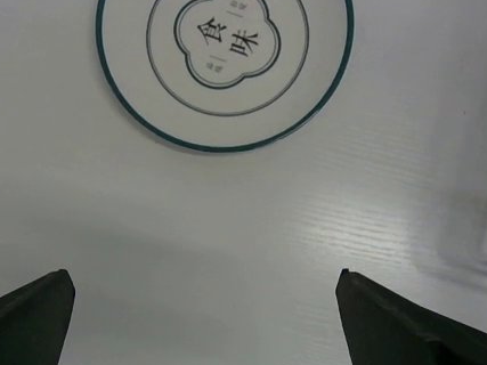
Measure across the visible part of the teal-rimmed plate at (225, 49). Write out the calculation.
Actual size ~ 17.8 cm
Edges: (98, 51), (349, 51)
Size in the image = 349 - 98 = 251 px
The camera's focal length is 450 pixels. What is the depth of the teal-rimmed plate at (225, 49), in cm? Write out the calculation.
Depth = focal length * actual size / size in the image = 450 * 17.8 / 251 = 31.9 cm
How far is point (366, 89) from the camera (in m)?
0.320
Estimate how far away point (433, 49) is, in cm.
31.9
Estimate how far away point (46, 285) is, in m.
0.129
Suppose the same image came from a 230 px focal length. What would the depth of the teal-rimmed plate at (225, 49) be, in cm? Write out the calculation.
Depth = focal length * actual size / size in the image = 230 * 17.8 / 251 = 16.3 cm
